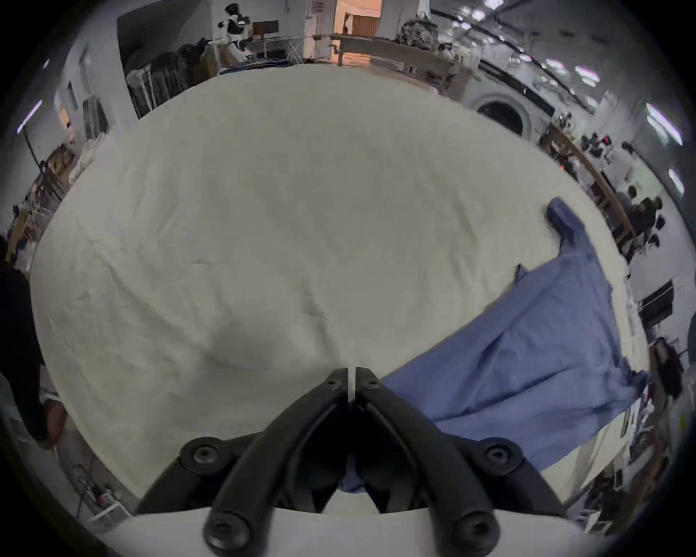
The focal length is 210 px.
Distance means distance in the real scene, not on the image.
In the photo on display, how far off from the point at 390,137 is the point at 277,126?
0.535 feet

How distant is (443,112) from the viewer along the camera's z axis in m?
0.389

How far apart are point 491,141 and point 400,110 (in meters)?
0.255

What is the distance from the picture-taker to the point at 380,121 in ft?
0.899

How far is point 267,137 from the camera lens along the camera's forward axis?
8.36 inches

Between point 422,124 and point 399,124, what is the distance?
6.4cm

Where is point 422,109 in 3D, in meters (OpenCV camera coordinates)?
(0.175, -0.401, 0.360)

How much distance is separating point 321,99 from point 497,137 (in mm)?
511

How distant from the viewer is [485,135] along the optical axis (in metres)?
0.376

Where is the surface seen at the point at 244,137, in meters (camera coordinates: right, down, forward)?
(-0.138, -0.188, 0.210)

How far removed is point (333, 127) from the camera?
0.790ft

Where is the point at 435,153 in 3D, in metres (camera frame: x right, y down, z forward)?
(0.130, -0.186, 0.254)

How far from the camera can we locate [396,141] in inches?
9.76

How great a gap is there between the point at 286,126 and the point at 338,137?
79 mm

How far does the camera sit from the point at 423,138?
0.272 meters

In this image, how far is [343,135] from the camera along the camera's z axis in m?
0.233

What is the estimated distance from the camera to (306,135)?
0.223 metres
